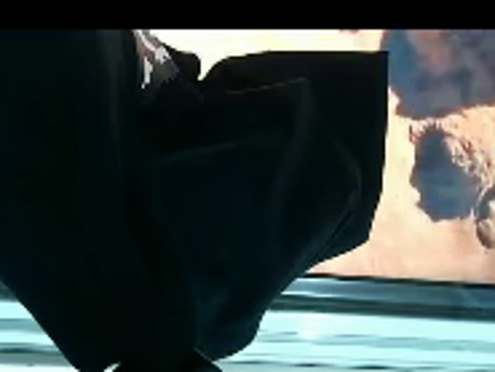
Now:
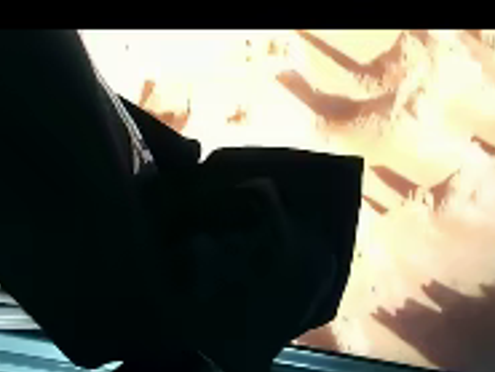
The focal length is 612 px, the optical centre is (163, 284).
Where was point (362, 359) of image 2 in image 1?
[379, 281]
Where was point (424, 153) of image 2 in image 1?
out of view
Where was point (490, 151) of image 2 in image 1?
out of view
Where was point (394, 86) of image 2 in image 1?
out of view
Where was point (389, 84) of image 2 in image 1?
out of view
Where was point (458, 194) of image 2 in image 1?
out of view
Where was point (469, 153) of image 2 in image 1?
out of view
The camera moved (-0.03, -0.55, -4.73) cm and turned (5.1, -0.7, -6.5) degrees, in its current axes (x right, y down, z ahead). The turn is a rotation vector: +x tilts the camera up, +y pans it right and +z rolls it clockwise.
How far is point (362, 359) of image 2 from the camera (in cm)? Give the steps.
Same point in image 1: (379, 281)
Lens distortion: small
Without the rotation = (379, 281) rotated by (-5.1, 0.7, 6.5) degrees = (384, 361)
Parallax in x = 384 - 362 = 22 px
Pixels from centre = 384 - 163 = 221 px
Depth = (focal length × move right - pixels from centre × move ahead) / parallax = (612 × (-0.03) - 221 × (-4.73)) / 22 = (-18.36 - (-1045.33)) / 22 = 1026.97 / 22 = 46.7 cm
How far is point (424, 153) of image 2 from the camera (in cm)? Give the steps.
Same point in image 1: out of view, so can't triangulate
Estimated depth ≈ 42.6 cm
